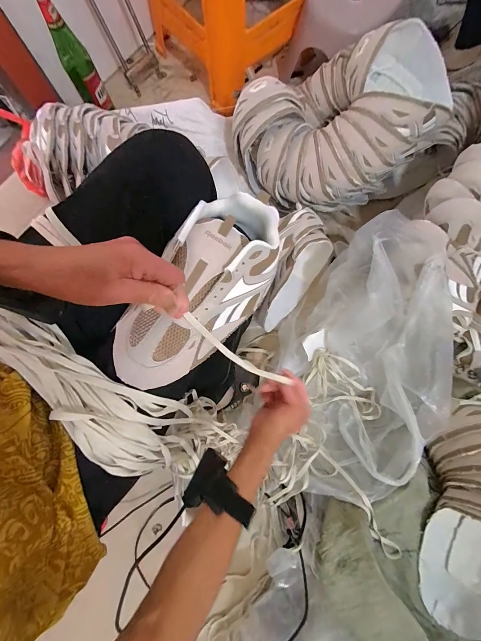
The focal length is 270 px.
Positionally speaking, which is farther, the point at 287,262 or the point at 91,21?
the point at 91,21

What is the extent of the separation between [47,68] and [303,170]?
0.662 meters

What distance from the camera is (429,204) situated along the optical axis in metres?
0.514

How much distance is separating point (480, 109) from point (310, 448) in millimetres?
894

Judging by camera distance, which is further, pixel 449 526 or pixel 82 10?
pixel 82 10

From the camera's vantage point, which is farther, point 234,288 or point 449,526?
point 449,526

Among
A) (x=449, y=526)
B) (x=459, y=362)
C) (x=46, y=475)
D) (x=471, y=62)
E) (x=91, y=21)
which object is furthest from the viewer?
(x=471, y=62)

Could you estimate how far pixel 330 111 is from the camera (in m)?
0.631

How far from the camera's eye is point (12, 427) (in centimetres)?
25.5

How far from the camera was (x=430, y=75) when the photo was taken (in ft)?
1.895

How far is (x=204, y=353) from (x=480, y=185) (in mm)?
581

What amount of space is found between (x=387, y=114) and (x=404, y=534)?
79.2 cm

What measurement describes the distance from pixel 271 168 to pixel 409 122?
272 mm

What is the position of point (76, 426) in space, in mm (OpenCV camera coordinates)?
(-165, 106, 269)

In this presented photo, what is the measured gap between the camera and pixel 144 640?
22.7cm

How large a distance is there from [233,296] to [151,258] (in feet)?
0.379

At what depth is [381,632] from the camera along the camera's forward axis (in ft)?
1.389

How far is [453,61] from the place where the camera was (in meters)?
0.745

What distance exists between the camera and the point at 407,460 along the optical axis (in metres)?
0.491

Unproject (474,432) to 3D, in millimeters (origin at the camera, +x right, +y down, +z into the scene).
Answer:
(399, 191, 456)

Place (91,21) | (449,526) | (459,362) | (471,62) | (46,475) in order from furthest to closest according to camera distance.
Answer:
1. (471,62)
2. (91,21)
3. (459,362)
4. (449,526)
5. (46,475)

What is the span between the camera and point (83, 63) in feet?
2.119

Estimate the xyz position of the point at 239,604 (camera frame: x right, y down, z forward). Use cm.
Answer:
(-0.1, 59.2, 55.8)
